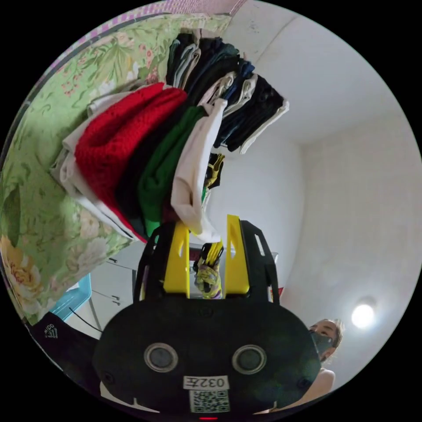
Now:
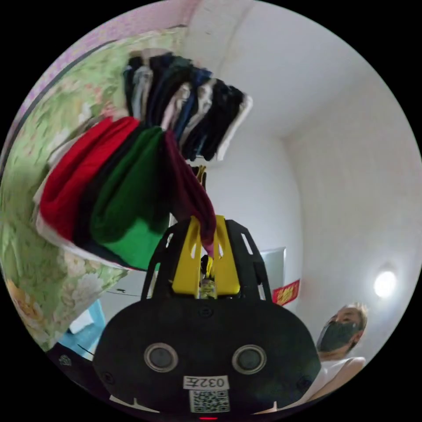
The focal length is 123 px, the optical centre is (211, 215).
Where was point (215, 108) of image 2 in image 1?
[252, 103]
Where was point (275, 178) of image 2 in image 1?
[286, 183]
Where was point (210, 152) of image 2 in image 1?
[236, 143]
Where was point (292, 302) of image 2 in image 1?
hidden
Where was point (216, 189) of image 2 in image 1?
[226, 180]
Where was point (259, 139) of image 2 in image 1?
[279, 142]
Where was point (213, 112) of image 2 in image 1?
[249, 106]
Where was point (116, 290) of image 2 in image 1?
[109, 259]
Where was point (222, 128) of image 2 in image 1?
[255, 124]
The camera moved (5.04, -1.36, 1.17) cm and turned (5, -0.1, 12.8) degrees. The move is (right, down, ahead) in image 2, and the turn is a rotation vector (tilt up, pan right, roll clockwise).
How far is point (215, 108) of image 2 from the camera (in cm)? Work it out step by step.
In image 1: (252, 103)
Lens distortion: too large to triangulate
Depth by eye ≈ 33.7 cm
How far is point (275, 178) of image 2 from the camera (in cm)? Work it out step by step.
In image 1: (286, 183)
Lens distortion: too large to triangulate
Depth by eye ≈ 186.2 cm
